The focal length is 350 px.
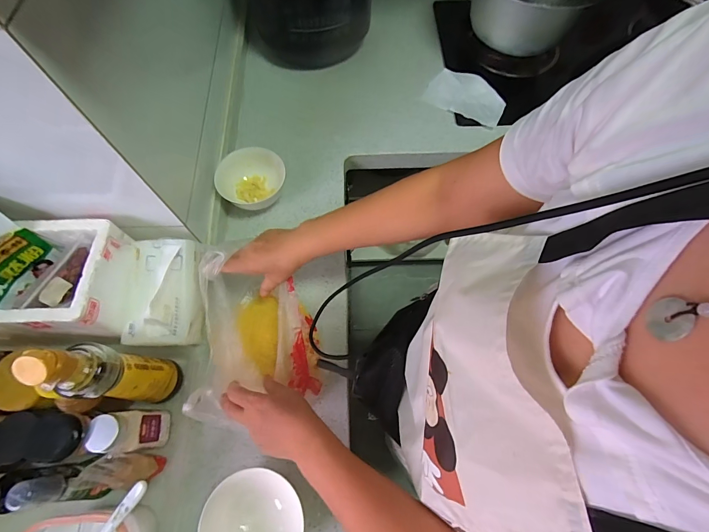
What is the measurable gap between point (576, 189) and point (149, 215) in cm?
54.3

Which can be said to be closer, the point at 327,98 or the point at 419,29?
the point at 327,98

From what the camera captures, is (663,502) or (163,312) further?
(163,312)

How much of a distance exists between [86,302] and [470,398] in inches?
18.49

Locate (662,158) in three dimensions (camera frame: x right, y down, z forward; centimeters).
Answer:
(16.2, -5.7, 18.2)

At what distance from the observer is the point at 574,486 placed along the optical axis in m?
0.181

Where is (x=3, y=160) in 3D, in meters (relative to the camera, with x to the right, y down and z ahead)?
(-0.464, -0.138, 0.459)

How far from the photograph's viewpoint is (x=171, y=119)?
0.853m

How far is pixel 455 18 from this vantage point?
0.941 meters

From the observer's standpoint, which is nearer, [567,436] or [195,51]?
[567,436]

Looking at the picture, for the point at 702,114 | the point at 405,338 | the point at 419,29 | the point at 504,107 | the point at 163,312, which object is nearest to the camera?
the point at 702,114

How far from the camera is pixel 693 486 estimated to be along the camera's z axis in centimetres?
14.0

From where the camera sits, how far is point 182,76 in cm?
81.9

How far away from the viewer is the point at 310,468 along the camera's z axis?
373mm

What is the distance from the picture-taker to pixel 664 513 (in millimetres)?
147

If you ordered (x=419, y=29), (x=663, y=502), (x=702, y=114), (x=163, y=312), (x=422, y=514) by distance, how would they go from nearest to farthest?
(x=663, y=502), (x=702, y=114), (x=422, y=514), (x=163, y=312), (x=419, y=29)

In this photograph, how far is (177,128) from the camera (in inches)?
34.49

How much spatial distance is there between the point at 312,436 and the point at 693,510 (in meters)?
0.323

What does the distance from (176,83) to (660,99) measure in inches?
36.69

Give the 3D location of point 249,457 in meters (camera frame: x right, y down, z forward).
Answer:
(-0.156, 0.287, 0.520)

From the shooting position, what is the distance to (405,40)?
907 millimetres

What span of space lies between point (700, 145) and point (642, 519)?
0.177 meters

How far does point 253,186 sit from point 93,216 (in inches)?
10.09
